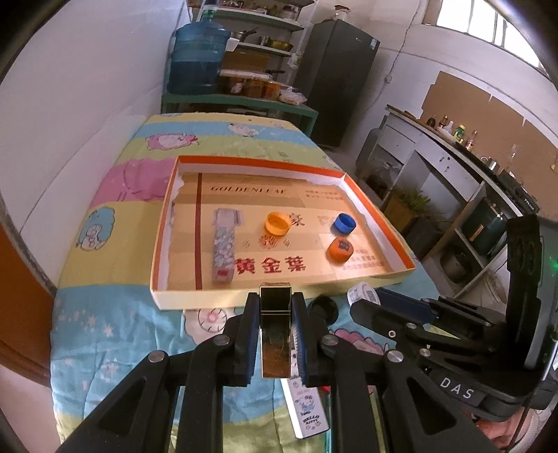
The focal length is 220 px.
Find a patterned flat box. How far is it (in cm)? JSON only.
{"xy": [223, 251], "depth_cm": 19.2}
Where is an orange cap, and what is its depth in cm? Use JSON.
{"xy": [277, 223], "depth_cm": 25.8}
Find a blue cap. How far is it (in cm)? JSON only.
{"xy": [344, 223], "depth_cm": 30.3}
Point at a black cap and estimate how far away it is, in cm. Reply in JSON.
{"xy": [324, 308], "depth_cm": 18.8}
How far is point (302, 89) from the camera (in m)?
1.693
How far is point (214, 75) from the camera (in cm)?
75.8
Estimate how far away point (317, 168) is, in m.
0.357
